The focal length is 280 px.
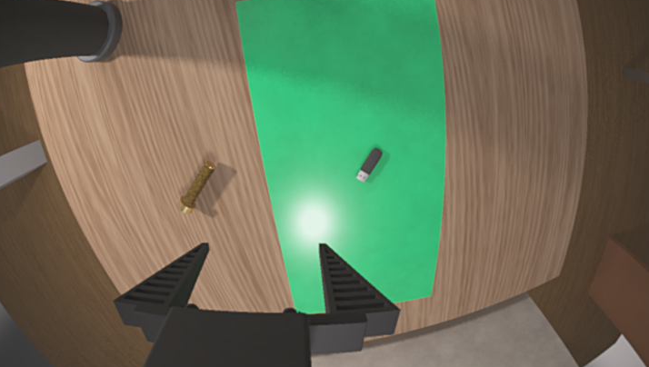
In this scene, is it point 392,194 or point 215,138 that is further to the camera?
point 392,194

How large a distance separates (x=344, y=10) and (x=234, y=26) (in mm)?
130

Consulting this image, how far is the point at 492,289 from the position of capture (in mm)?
460

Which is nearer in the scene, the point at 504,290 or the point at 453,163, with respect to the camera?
the point at 453,163

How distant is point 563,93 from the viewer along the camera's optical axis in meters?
0.325

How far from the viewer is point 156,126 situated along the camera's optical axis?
1.063 ft

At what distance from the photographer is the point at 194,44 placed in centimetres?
29.0

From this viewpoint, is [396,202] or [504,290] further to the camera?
[504,290]

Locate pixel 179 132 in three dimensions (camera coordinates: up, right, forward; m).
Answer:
(0.068, -0.187, 0.329)

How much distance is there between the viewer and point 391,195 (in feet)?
1.230

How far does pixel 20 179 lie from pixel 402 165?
223.2 cm

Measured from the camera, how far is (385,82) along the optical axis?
12.58 inches

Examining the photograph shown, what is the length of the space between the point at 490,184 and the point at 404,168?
0.146 meters

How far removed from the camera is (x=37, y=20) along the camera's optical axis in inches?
5.06

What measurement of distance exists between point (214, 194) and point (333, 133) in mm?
178

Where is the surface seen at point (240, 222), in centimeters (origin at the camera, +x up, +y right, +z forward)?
(-5.4, -11.7, 38.1)

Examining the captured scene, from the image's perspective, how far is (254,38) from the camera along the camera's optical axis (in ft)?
0.962
